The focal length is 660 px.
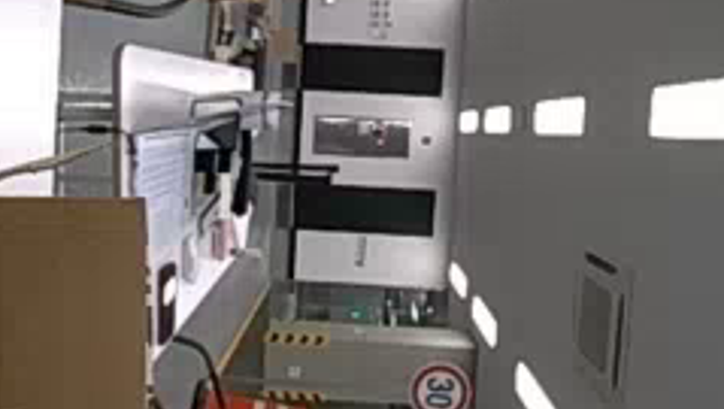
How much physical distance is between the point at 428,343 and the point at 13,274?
8131 mm

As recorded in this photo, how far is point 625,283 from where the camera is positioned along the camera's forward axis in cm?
394.4

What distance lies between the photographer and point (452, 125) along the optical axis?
9.91 m

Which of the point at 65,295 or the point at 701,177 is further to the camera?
the point at 701,177

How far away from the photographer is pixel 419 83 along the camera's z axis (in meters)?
9.82

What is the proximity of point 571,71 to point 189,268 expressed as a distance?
436.8 cm

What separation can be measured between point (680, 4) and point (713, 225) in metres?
1.23

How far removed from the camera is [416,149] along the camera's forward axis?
994.7 cm

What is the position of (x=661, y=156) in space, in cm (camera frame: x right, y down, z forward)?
(162.0, -26.6, 357.6)

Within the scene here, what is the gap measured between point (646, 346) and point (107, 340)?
380.6 centimetres

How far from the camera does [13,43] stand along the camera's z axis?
49.5 centimetres

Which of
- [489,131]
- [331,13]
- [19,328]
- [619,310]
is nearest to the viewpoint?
[19,328]

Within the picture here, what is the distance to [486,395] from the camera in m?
7.35

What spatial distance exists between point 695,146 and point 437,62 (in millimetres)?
6841

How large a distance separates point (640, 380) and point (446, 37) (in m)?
6.93

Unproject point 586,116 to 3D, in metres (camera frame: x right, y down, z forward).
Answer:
(1.613, -0.640, 4.747)

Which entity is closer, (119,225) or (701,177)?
(119,225)

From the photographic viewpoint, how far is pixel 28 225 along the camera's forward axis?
0.924 feet

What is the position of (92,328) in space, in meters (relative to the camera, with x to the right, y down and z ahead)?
(-0.122, 0.056, 0.294)

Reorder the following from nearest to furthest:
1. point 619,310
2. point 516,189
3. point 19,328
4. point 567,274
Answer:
point 19,328 < point 619,310 < point 567,274 < point 516,189

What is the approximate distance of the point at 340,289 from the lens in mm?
10203

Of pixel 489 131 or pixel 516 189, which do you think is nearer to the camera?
pixel 516 189

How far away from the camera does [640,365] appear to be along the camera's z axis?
372.1 centimetres
